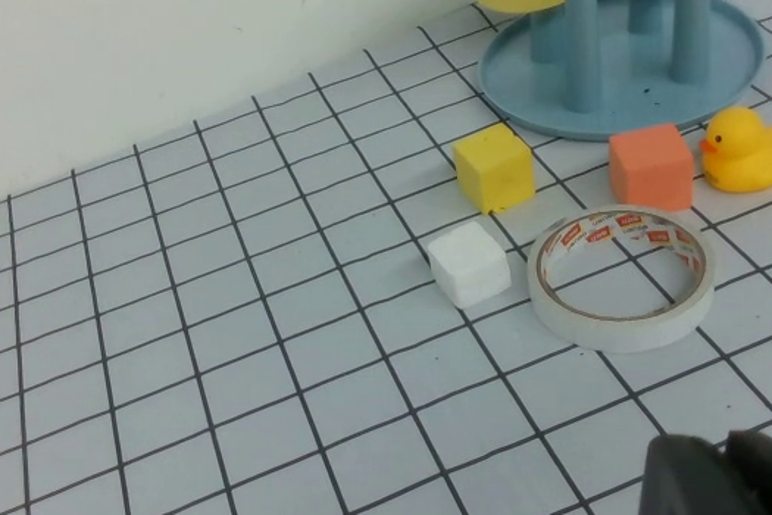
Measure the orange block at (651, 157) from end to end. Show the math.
Real size ~ 4.5 cm
Opposite edges: (651, 127), (651, 206)
Apparent size = 206 - 127 = 79 px
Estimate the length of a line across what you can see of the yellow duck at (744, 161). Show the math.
Real size ~ 4.1 cm
Opposite edges: (730, 191), (763, 122)
Apparent size = sqrt((763 - 730)**2 + (191 - 122)**2) = 76 px
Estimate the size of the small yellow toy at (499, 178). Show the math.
Real size ~ 4.9 cm
Opposite edges: (479, 131), (511, 205)
Apparent size = sqrt((511 - 479)**2 + (205 - 131)**2) = 81 px
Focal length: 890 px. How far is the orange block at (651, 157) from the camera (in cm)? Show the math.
Depth = focal length * real size / apparent size = 890 * 4.5 / 79 = 50.7 cm
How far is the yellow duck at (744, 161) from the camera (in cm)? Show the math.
Depth = focal length * real size / apparent size = 890 * 4.1 / 76 = 48.0 cm
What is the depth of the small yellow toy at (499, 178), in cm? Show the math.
Depth = focal length * real size / apparent size = 890 * 4.9 / 81 = 53.8 cm
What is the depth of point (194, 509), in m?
0.427
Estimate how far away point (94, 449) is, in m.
0.467
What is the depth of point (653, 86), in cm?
59.4
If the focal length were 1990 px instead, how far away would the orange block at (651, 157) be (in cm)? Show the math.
Depth = focal length * real size / apparent size = 1990 * 4.5 / 79 = 113.4 cm
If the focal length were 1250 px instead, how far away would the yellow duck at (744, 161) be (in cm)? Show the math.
Depth = focal length * real size / apparent size = 1250 * 4.1 / 76 = 67.4 cm
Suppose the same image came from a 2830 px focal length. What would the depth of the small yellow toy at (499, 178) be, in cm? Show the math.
Depth = focal length * real size / apparent size = 2830 * 4.9 / 81 = 171.2 cm
